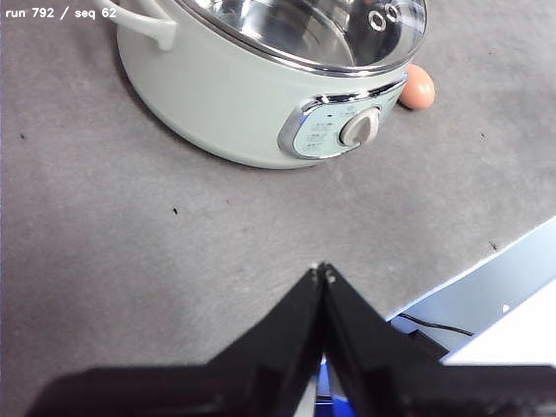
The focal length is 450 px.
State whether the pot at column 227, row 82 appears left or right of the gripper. The answer is left.
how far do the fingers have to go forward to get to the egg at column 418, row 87 0.41m forward.
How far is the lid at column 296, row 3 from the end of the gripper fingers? Close to 0.40m.
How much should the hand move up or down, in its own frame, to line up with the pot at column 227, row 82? 0.03m up relative to the gripper axis.
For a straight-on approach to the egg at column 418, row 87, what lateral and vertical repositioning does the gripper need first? The move is 0.11m right and 0.00m up.
